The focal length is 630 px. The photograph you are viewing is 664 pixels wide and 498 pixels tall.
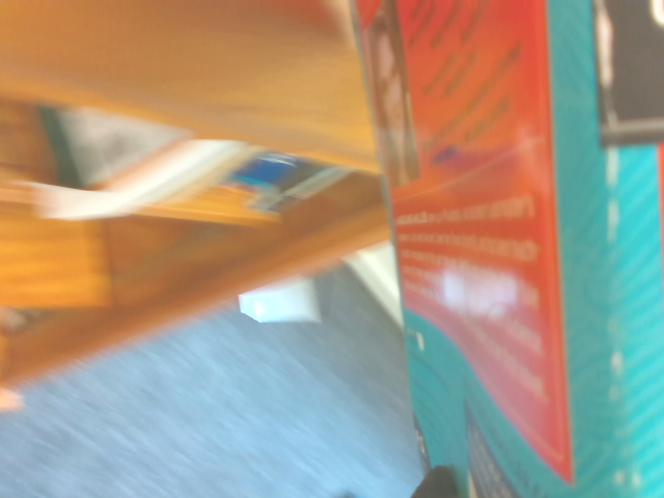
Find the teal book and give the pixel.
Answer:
(580, 260)

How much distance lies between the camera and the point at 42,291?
0.74 meters

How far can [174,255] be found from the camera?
763 millimetres

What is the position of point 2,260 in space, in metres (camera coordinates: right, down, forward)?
(-0.371, 0.020, 0.714)

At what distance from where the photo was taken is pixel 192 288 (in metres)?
0.74

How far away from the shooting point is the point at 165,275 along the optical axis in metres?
0.77

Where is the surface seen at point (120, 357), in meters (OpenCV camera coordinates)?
(-0.441, 0.238, 1.314)

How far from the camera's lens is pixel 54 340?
2.990ft

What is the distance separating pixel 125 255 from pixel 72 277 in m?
0.07

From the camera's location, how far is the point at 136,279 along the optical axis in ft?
2.58

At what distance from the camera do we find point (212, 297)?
2.365 feet

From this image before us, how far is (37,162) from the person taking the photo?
456 mm
